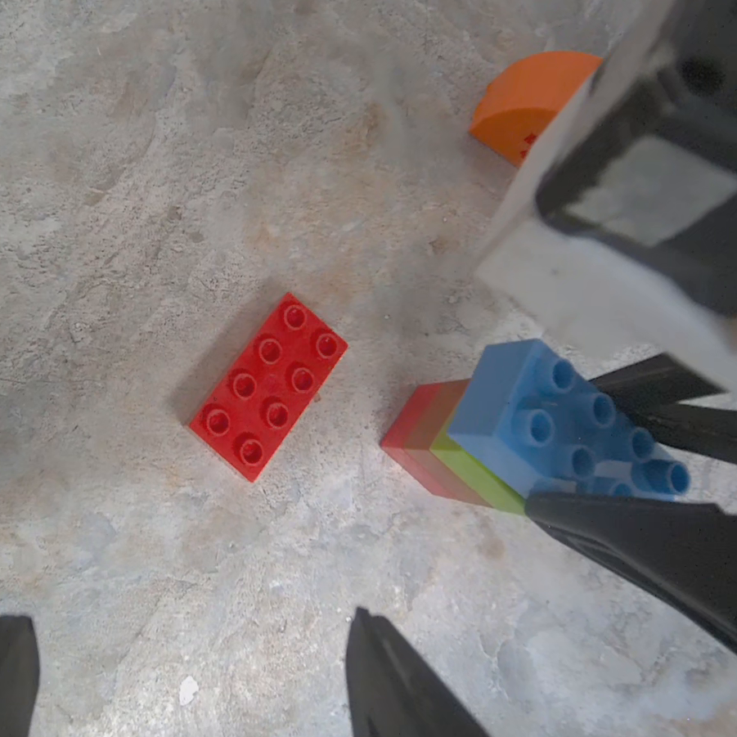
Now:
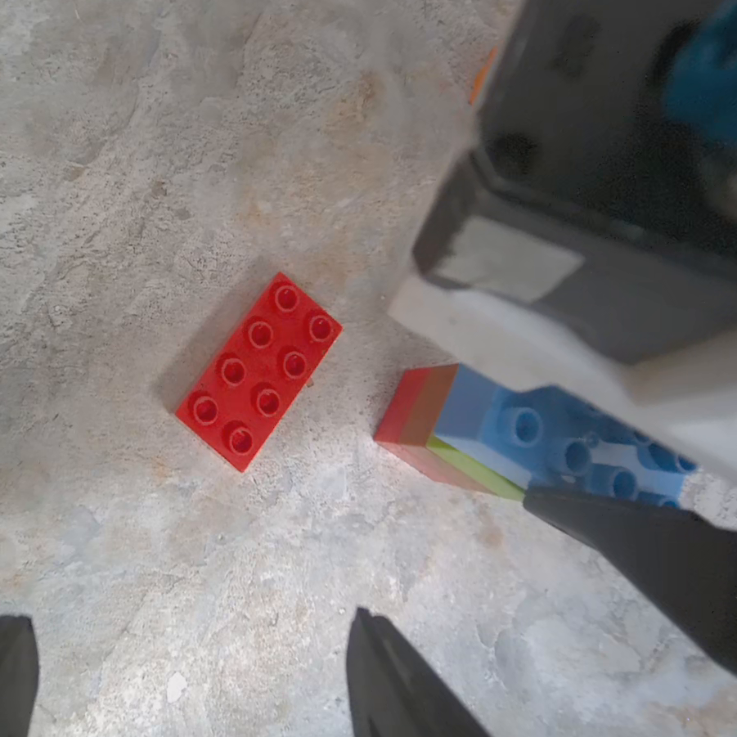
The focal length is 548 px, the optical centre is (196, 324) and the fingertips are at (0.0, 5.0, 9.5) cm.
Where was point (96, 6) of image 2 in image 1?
[117, 43]
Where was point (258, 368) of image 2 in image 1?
[268, 382]
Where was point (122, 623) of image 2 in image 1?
[136, 627]
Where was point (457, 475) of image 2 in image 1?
[460, 487]
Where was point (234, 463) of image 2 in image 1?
[244, 473]
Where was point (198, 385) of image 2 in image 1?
[210, 399]
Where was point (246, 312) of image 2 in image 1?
[256, 329]
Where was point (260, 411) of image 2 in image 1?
[269, 423]
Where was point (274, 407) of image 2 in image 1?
[283, 420]
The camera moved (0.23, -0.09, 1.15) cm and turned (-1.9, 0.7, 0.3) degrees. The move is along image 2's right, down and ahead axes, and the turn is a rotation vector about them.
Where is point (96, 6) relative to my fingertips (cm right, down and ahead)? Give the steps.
In image 1: (117, 43)
Lens distortion: small
With the camera's turn undone = (117, 43) rotated by (1.9, -0.7, -0.3) degrees = (107, 20)
Parallax in y = 20 − 6 = 14 px
Pixels from centre = 20 − 324 = -304 px
Depth = (focal length × move down − pixels from centre × move ahead) / parallax = (548 × (-0.09) − (-304) × 1.15) / 14 = (-49.32 − (-349.6)) / 14 = 300.28 / 14 = 21.4 cm
Right of the camera ≈ -3.9 cm
Down from the camera ≈ -11.6 cm
From the fingertips = (right, down, depth) − fingertips = (-3.9, -11.6, 21.4) − (0.0, 5.0, 9.5) = (-3.9, -16.6, 11.9) cm
Between the fingers? no
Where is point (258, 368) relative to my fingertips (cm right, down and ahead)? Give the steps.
In image 1: (268, 382)
Lens distortion: small
With the camera's turn undone = (268, 382) rotated by (1.9, -0.7, -0.3) degrees = (261, 363)
Parallax in y = 363 − 368 = -5 px, too small to triangulate
Depth by eye ≈ 19.5 cm
Right of the camera = (x − centre x) × depth / focal length = (258 − 196) × 19.5 / 548 = 2.2 cm
Down from the camera = (y − centre y) × depth / focal length = (368 − 324) × 19.5 / 548 = 1.6 cm
From the fingertips = (right, down, depth) − fingertips = (2.2, 1.6, 19.5) − (0.0, 5.0, 9.5) = (2.2, -3.4, 10.0) cm
Between the fingers? no
